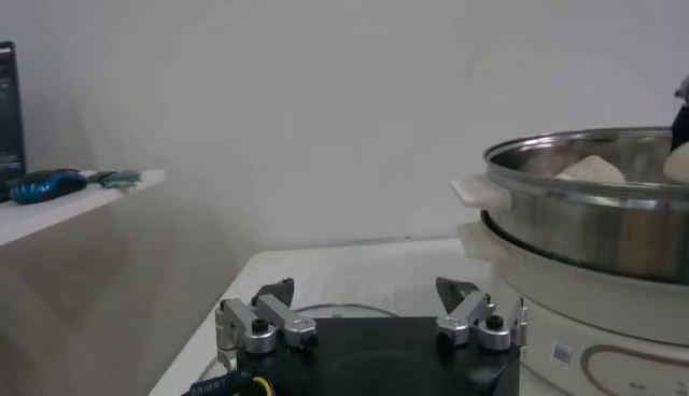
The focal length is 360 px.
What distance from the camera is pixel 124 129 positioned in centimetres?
73.0

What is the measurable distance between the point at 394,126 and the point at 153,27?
0.50 meters

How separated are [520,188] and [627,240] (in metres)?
0.09

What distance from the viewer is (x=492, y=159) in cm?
41.0

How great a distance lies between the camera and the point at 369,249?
72.3 cm

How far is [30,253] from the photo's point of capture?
0.84 meters

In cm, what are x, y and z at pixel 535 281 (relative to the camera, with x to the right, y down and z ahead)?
(17.8, 7.2, 33.0)

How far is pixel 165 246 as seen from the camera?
802mm

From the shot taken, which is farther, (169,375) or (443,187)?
(443,187)

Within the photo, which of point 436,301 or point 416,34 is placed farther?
point 416,34

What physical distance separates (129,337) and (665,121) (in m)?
1.25

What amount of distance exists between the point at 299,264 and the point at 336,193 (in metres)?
0.16

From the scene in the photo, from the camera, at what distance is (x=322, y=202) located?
2.429 ft

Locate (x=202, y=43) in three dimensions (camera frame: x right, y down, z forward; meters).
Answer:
(-0.269, -0.304, 0.669)

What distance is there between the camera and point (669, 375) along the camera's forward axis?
274 mm

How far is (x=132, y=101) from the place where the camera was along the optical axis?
2.335 feet

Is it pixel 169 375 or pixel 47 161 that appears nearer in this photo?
pixel 169 375

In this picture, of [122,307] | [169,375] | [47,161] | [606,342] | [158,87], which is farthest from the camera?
[122,307]

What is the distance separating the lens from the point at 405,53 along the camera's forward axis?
0.65 metres

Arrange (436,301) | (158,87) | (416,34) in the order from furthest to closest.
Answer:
(158,87) > (416,34) > (436,301)

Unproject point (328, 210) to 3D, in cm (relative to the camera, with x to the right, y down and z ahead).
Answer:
(-3.3, 1.3, 74.4)

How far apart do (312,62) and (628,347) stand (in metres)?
0.61

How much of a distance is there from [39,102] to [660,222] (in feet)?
3.30
